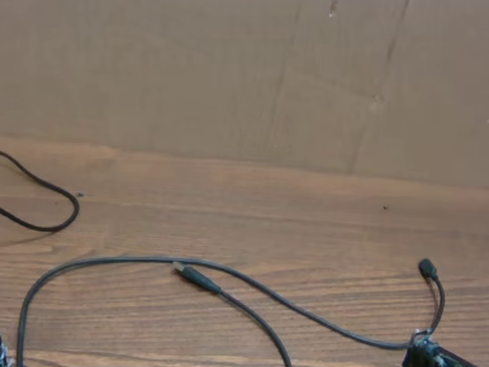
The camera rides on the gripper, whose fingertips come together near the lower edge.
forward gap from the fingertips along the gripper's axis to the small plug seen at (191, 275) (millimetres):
238
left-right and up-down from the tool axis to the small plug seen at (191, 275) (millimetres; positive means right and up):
[-18, -143]
